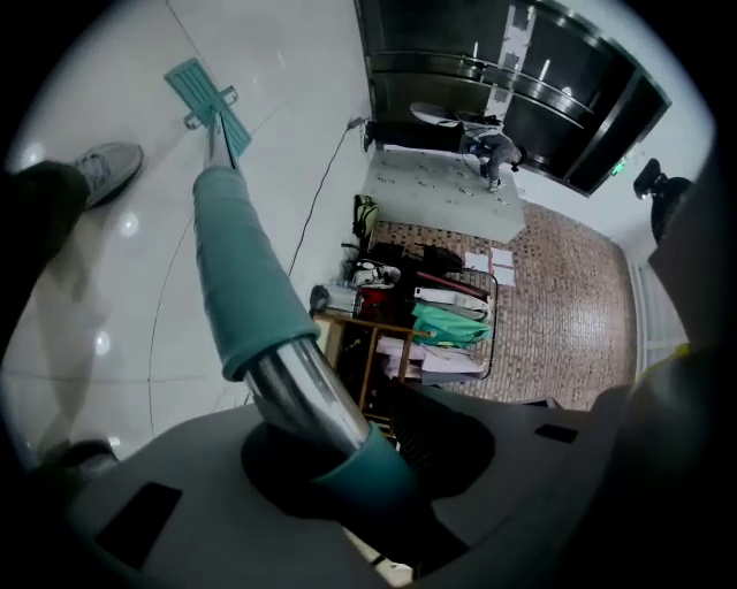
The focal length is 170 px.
3D dist the cluttered rack at (415, 311) to the surface at (356, 239)	1.00 m
d(the surface at (523, 346), the surface at (415, 226))	1.85 m
the surface at (346, 258) vs the surface at (473, 379) nearer	the surface at (473, 379)
the surface at (356, 239) or the cluttered rack at (415, 311) farther away	the surface at (356, 239)
the surface at (388, 356) distance to camera	1.32 m
straight-line distance the surface at (308, 267) to the surface at (388, 356)	0.89 m
